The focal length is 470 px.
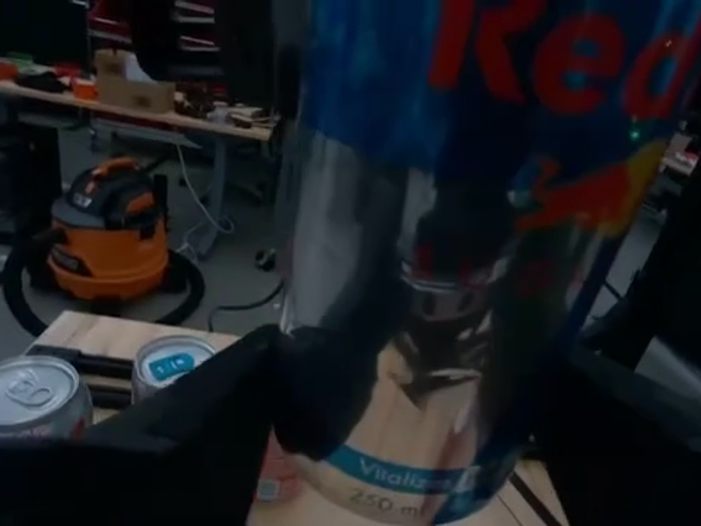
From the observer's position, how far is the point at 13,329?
199.9 centimetres

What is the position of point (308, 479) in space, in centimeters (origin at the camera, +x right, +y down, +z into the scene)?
(-0.8, 4.3, 9.4)

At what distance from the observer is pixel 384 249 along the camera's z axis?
0.07 meters

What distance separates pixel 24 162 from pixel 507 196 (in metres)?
2.93

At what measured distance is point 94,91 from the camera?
2463mm

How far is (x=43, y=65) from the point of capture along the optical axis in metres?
3.00

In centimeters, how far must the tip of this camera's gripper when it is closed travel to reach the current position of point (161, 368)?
20.5

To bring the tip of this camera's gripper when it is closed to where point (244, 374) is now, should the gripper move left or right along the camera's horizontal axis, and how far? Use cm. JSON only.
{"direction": "left", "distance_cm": 2.9}

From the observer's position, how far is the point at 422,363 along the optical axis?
0.07 m

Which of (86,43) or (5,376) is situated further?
(86,43)

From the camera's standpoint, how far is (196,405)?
0.07 meters

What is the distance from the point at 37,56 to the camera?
9.865 feet

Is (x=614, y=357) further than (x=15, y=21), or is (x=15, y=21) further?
(x=15, y=21)

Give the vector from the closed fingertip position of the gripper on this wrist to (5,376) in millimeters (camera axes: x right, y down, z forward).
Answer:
(-199, 41, 148)

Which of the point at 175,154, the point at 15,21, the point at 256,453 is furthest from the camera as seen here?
the point at 175,154

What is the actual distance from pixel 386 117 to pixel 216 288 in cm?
251.7

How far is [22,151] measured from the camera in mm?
2389

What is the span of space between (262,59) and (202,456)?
4.23 inches

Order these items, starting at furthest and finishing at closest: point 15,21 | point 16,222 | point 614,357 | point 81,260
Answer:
1. point 15,21
2. point 16,222
3. point 81,260
4. point 614,357

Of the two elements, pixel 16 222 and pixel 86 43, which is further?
pixel 86 43

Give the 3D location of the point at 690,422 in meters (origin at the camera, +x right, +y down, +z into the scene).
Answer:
(0.045, 0.021, 0.062)

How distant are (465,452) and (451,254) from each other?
0.122ft

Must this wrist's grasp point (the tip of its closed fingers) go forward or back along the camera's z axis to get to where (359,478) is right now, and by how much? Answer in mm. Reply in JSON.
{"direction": "back", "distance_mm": 24}

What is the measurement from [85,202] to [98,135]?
182.2 centimetres

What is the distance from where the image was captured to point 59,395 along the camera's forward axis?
0.25 m

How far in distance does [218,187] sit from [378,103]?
2956 millimetres

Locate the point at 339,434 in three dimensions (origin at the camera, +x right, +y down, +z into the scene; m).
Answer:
(-0.002, 0.030, 0.084)
